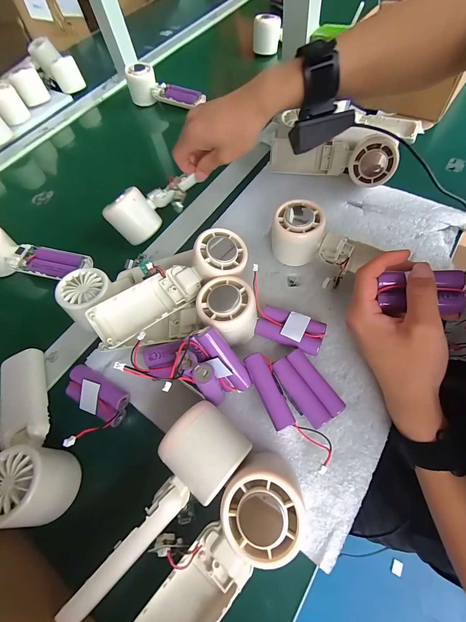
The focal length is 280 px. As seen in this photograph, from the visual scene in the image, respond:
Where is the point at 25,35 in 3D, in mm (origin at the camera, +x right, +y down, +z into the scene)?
(-579, -766, 769)

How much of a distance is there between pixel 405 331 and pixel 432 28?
0.940 feet

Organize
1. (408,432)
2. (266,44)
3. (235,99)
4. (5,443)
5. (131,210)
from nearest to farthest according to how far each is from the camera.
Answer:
(408,432), (5,443), (235,99), (131,210), (266,44)

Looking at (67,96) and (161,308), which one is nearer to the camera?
(161,308)

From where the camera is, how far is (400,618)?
68.4 centimetres

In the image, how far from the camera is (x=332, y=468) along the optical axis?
0.759 ft

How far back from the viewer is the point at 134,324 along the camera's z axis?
0.27 m

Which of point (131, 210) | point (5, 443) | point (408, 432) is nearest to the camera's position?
point (408, 432)

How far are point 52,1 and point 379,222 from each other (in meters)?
1.18

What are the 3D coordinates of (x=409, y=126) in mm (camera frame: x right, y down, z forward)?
(263, -274, 411)

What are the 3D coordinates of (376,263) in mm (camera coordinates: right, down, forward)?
(121, -40, 233)

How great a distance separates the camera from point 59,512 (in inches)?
9.20

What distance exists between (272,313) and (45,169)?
69.8 cm

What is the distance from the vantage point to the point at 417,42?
263mm

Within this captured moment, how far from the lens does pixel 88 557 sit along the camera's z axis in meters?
0.23

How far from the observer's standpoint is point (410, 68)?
0.912 feet

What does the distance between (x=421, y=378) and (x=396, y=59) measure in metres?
0.31

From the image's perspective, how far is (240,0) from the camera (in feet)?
2.65

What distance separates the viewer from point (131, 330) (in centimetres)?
26.5

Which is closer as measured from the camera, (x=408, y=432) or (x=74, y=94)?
(x=408, y=432)

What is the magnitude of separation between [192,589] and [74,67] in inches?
35.07

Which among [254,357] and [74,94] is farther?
[74,94]

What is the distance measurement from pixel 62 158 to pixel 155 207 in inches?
19.12
